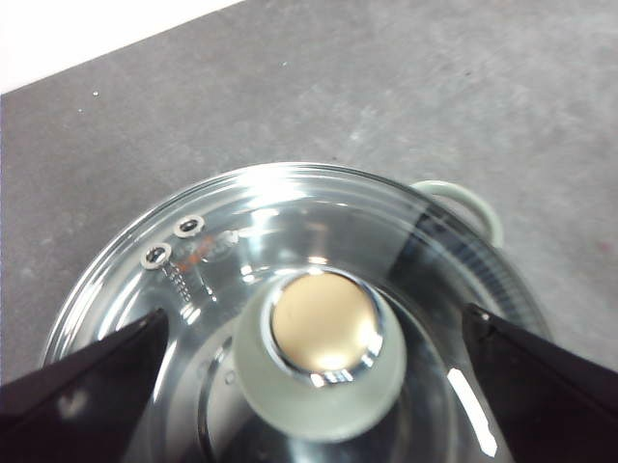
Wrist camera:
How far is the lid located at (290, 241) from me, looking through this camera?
11 in.
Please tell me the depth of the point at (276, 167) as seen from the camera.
11 in or so.
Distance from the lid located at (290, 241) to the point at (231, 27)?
It's about 15 in.
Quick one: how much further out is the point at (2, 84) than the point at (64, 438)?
Something like 16 in.
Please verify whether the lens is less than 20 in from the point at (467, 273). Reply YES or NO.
YES.
